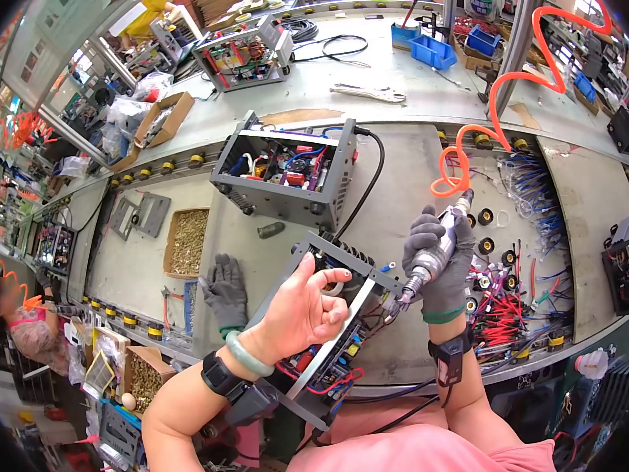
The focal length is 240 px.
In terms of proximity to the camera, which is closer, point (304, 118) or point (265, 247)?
point (265, 247)

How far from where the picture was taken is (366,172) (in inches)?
21.00

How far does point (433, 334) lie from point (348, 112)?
0.565m

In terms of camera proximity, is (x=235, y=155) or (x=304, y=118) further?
(x=304, y=118)

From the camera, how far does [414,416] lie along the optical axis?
32.3 cm

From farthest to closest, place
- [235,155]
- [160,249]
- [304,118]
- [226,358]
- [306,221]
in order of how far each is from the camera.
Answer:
[160,249], [304,118], [306,221], [235,155], [226,358]

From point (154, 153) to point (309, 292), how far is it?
0.861 m

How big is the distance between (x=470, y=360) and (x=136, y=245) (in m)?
1.015

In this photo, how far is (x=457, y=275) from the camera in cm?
26.7

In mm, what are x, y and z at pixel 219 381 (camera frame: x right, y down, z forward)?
(-105, 162, 217)

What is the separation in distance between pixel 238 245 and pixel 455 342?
1.550 feet

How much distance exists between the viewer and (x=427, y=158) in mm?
503

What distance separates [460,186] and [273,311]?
36.3cm

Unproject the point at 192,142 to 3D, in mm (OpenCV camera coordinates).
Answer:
(-408, -310, 685)

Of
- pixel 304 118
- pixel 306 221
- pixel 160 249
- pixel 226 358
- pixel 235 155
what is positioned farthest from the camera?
pixel 160 249

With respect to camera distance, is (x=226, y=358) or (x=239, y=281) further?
(x=239, y=281)

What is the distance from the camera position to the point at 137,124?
0.725m

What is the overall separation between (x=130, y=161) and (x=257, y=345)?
99.8 centimetres

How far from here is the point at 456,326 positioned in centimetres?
26.4

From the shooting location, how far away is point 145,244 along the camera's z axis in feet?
2.341

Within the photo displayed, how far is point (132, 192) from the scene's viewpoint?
0.814 meters

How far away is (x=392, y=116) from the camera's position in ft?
1.835

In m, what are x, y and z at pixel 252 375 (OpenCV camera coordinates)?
(-0.070, 0.160, 0.236)
